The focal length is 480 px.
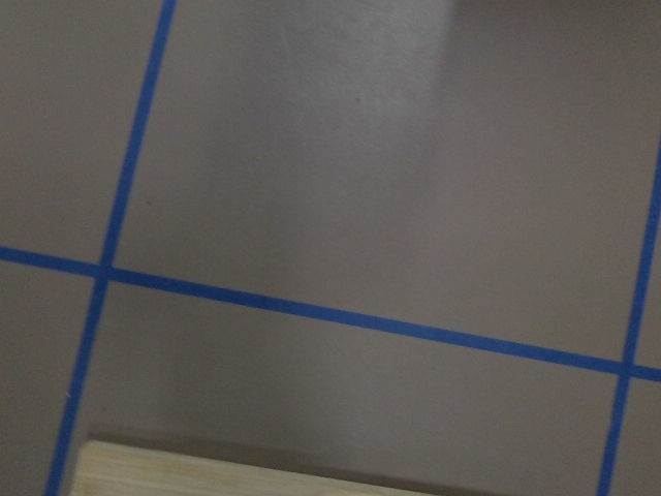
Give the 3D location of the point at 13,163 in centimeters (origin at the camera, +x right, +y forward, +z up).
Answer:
(-23.6, 35.4, 6.2)

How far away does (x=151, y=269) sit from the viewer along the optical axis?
1.165 feet

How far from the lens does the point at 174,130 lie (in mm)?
360

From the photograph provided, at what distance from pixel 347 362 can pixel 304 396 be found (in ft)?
0.13

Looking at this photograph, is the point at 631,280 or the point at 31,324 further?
the point at 631,280

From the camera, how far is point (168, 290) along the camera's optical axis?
35.5 centimetres

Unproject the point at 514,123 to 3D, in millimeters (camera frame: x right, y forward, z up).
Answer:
(143, 373, 96)

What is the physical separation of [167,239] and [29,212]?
10.3cm

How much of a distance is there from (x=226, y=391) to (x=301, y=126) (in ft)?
0.68

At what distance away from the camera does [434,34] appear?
374mm

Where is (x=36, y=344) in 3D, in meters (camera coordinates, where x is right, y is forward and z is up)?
(-0.216, 0.349, -0.072)

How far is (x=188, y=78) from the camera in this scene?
0.36 metres

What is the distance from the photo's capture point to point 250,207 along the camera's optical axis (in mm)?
360

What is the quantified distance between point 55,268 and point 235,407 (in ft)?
0.55

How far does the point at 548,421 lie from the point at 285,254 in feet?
0.78

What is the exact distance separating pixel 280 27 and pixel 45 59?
17.8 centimetres

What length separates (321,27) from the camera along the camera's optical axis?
1.213 ft

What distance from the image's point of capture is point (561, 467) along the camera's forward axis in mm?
362

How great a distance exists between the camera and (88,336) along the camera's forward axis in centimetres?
35.1
